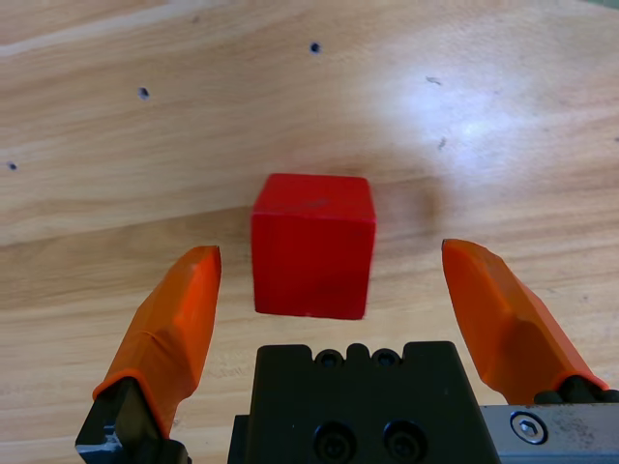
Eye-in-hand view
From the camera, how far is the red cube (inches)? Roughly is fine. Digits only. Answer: 5
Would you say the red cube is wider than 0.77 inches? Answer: yep
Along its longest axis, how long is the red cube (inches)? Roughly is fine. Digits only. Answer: 2
